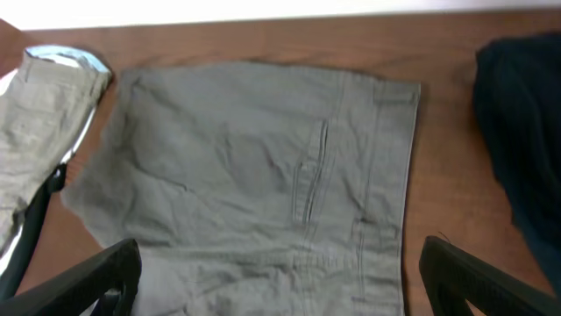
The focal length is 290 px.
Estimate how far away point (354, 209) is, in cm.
32.9
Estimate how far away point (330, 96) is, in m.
0.383
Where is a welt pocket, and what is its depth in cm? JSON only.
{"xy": [308, 169], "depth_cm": 36.3}
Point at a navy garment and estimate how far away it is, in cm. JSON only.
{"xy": [517, 88], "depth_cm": 25.5}
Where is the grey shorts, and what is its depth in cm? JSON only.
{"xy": [244, 172], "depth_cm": 39.4}
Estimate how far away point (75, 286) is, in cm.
6.6
